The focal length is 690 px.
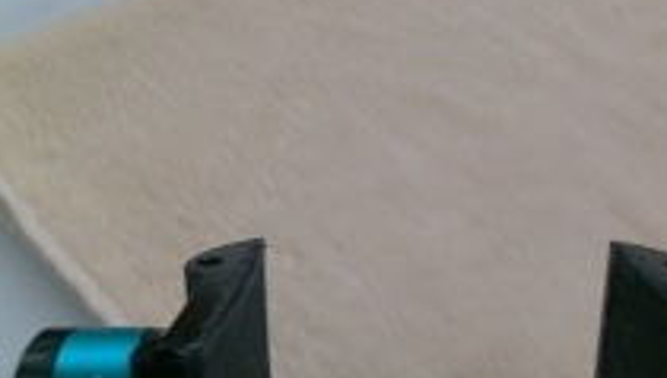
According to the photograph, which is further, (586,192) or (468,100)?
(468,100)

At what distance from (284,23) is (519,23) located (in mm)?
94

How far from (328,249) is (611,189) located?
0.10 metres

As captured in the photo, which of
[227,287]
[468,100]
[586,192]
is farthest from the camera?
[468,100]

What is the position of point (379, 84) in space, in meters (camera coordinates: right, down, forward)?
(0.017, -0.038, 0.257)

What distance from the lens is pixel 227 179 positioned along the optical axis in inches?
8.81

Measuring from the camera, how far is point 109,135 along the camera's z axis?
0.23 metres

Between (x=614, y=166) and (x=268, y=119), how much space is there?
118mm

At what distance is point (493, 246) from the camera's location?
0.674 feet

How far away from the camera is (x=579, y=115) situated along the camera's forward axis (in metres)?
0.25

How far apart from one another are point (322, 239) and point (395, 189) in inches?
1.22

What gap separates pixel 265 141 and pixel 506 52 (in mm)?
103

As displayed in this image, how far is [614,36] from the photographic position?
27.8cm

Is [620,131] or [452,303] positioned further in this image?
[620,131]

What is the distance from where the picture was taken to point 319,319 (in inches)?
7.39

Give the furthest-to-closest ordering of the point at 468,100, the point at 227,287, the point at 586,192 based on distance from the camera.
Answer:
the point at 468,100 > the point at 586,192 > the point at 227,287

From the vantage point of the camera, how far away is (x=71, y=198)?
0.21 meters

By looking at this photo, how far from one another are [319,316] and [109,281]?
6.0cm

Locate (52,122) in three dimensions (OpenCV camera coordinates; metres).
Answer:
(-0.092, -0.021, 0.234)

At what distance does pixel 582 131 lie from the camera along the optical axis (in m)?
0.24

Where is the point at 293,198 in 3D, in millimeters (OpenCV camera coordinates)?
(-12, 3, 218)

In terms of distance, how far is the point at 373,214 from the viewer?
0.703 feet

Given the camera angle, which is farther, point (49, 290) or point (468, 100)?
point (468, 100)
